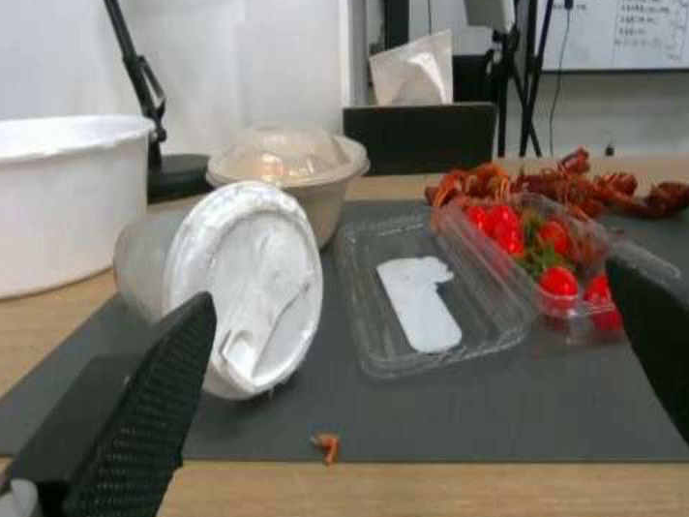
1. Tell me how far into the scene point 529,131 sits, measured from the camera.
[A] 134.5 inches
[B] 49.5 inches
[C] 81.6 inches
C
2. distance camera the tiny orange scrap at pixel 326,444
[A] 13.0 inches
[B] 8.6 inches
B
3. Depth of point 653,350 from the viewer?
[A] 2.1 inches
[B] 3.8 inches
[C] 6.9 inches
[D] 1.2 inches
B
